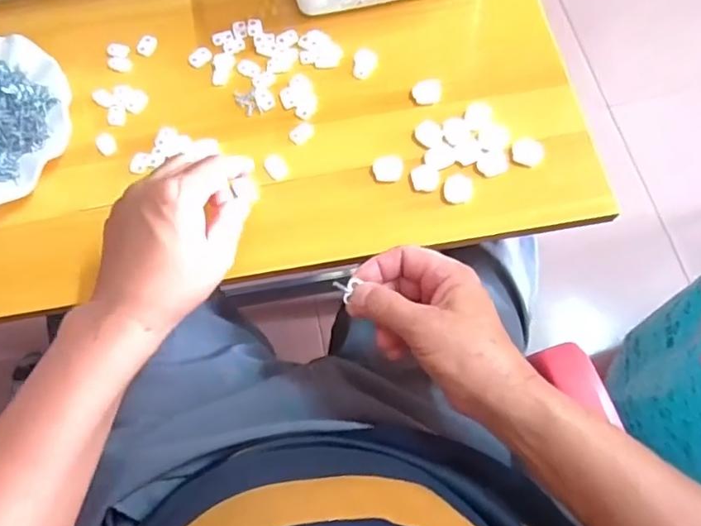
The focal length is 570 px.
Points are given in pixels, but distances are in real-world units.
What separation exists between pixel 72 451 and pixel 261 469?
12.7cm

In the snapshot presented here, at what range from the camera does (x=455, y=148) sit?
460 mm

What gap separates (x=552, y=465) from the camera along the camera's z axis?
1.106ft

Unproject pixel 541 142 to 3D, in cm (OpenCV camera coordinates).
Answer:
(15.2, -9.6, 45.9)

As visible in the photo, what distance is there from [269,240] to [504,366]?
0.674ft

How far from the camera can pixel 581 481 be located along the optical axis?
1.083ft

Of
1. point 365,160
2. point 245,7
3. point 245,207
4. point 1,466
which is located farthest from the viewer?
point 245,7

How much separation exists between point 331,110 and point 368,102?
0.031 m

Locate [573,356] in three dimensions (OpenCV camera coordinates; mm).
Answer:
(160, 68, 418)

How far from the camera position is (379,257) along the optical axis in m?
0.400

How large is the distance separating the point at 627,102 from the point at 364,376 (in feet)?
2.835

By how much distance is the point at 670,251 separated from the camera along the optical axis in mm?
981

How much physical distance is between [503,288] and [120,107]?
363 millimetres

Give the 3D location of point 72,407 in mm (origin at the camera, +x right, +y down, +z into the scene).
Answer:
(-153, 80, 313)

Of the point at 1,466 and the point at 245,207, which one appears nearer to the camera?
the point at 1,466

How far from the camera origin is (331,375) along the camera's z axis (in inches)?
18.62

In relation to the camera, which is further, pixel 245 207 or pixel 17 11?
pixel 17 11

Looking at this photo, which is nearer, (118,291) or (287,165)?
(118,291)

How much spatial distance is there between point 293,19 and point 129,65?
0.503 ft

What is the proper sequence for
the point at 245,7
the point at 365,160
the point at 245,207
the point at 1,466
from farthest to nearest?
1. the point at 245,7
2. the point at 365,160
3. the point at 245,207
4. the point at 1,466

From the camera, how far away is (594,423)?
33.6 centimetres

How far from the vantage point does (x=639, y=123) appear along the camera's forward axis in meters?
1.038

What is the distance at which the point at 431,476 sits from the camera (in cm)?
38.1
